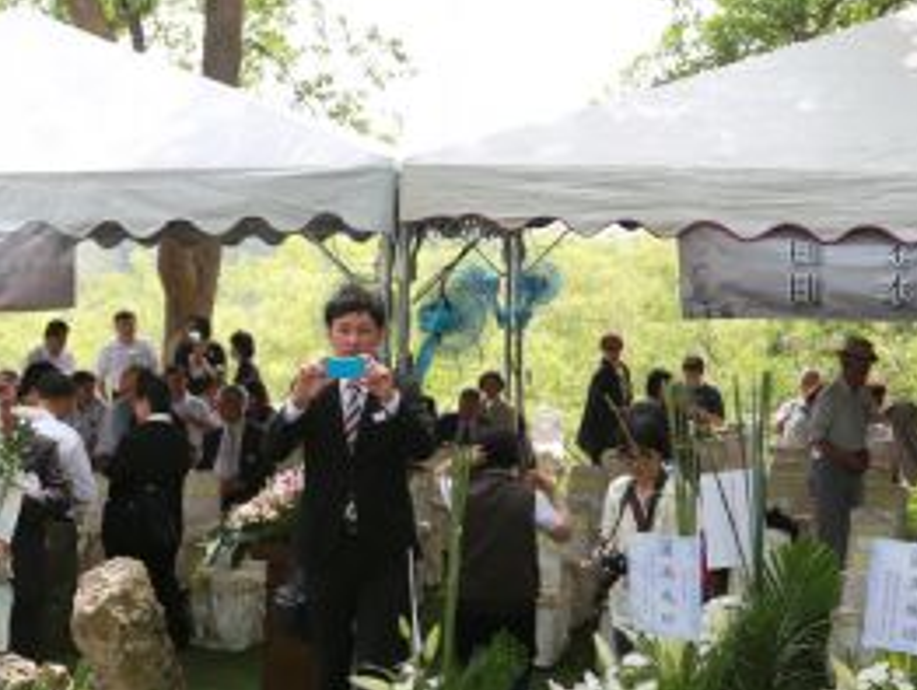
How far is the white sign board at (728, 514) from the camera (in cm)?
418.4
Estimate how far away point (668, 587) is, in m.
3.830
